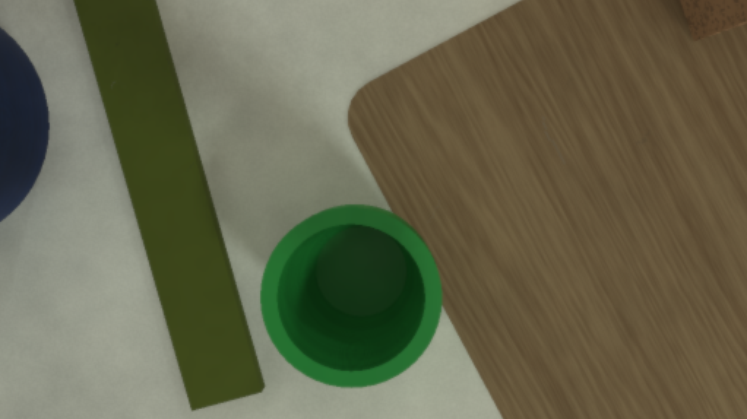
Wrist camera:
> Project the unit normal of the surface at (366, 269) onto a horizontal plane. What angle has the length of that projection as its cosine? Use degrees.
90°
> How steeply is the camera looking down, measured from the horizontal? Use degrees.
84°
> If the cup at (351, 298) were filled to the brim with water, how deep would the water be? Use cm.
3.8 cm
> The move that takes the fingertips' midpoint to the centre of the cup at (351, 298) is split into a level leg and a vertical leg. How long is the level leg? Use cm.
2.1 cm
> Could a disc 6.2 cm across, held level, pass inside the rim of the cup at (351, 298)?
No
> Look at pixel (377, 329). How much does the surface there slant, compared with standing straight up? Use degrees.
12°
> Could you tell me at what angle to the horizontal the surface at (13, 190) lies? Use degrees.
82°
